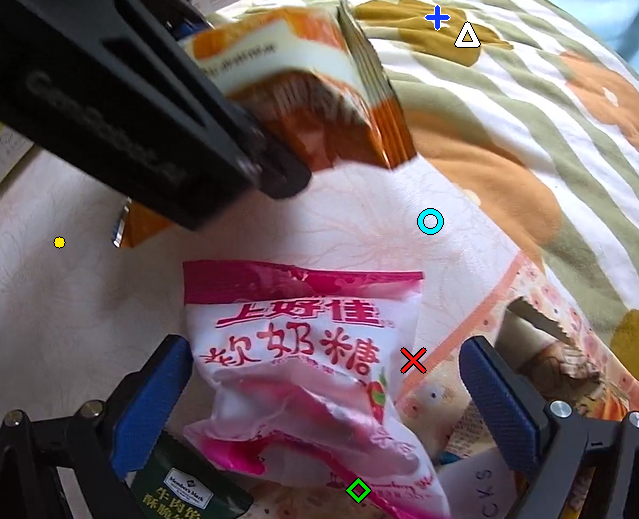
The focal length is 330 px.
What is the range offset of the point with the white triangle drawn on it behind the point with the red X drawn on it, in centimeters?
33.3

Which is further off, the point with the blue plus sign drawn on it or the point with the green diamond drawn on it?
point with the blue plus sign drawn on it

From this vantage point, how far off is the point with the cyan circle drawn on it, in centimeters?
14.6

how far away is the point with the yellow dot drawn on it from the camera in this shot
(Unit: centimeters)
14.6

